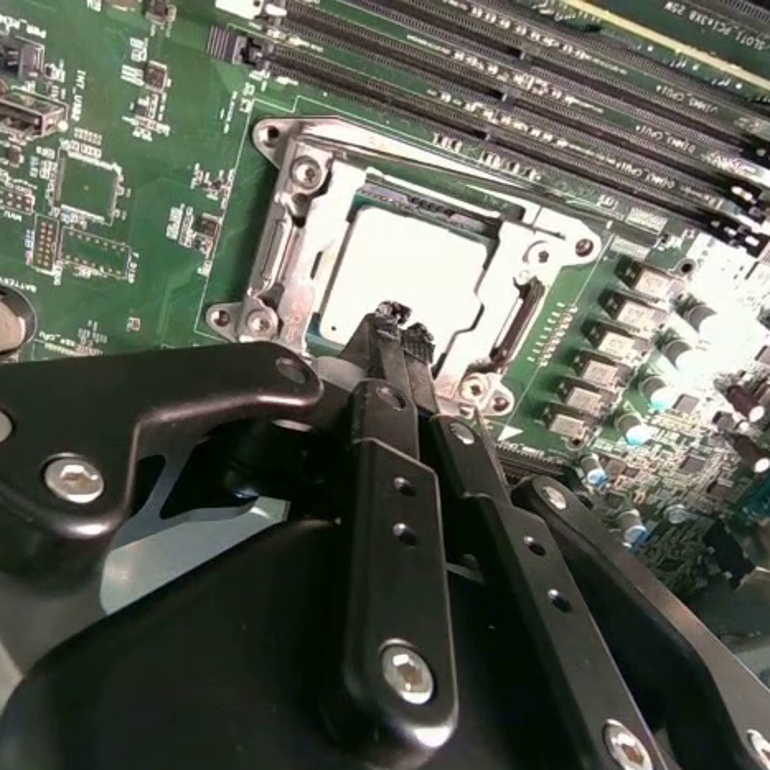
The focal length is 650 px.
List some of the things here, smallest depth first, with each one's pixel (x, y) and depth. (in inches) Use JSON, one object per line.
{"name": "black memory slot", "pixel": [333, 78], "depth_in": 6.5}
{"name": "black memory slot", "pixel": [617, 144], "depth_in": 6.8}
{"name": "black memory slot", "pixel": [515, 465], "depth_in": 9.0}

